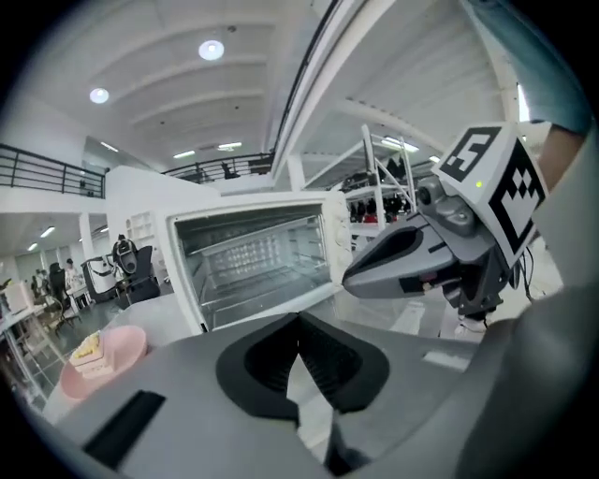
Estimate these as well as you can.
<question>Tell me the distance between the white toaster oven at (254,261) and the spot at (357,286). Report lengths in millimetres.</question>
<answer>The distance is about 431 mm.</answer>
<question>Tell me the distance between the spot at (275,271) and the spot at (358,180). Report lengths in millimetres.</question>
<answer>The distance is about 1396 mm.</answer>
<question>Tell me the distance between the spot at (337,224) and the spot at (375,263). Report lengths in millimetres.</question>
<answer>The distance is about 251 mm.</answer>
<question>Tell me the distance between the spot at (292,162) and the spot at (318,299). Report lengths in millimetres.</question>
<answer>The distance is about 3045 mm.</answer>
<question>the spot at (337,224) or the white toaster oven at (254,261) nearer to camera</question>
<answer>Looks like the spot at (337,224).</answer>
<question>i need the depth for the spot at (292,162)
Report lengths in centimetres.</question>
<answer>276.9 cm from the camera.</answer>
